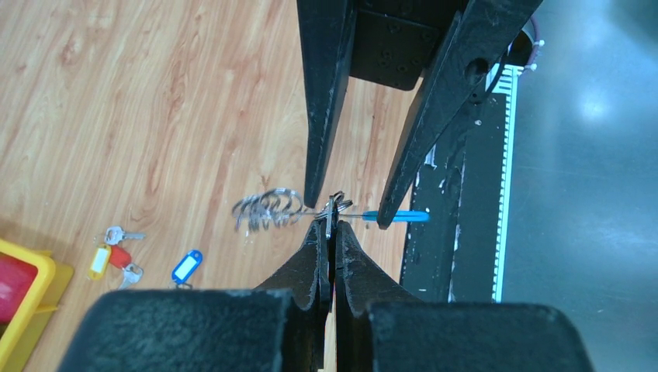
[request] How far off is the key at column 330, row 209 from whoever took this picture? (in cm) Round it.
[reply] 13 cm
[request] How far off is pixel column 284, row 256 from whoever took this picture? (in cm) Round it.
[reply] 45 cm
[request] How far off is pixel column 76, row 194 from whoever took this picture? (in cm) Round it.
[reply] 47 cm
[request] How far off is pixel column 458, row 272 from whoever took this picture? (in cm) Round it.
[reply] 44 cm
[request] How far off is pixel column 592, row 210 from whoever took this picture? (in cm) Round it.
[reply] 46 cm
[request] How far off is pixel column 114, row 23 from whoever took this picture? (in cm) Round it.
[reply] 53 cm
